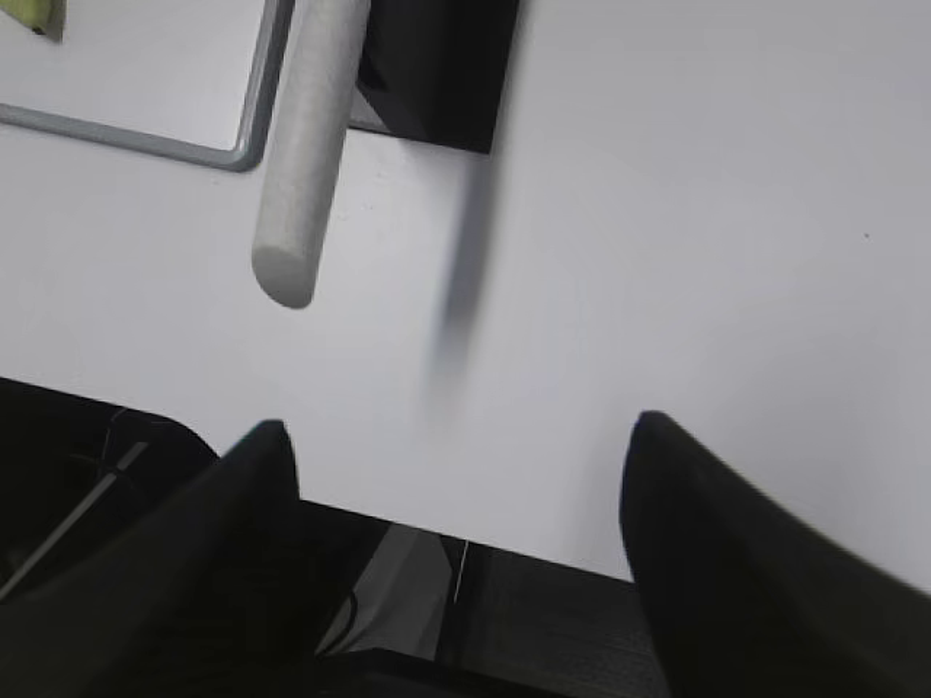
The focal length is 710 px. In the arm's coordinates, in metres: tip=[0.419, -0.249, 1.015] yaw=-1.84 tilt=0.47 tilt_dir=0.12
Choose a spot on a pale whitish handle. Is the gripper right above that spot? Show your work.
Pale whitish handle: at (314, 95)
Where the gripper would land: (542, 378)
Error right in the image ≈ -0.056 m
Error up in the image ≈ 0.093 m
Image right, in the arm's axes = (cos(yaw), sin(yaw)) = (cos(-1.84), sin(-1.84)) = (-0.266, -0.964)
Image up, in the arm's axes = (-sin(yaw), cos(yaw)) = (0.964, -0.266)
Move = error right × image right + error up × image up = -0.056 × (-0.266, -0.964) + 0.093 × (0.964, -0.266) = (0.105, 0.029) m
New position = tip + move = (0.419, -0.249) + (0.105, 0.029) = (0.524, -0.220) m
Distance to move = √(0.105² + 0.029²) = 0.109 m
Lined up (within 0.02 m)? 0.109 ≥ 0.02, so no
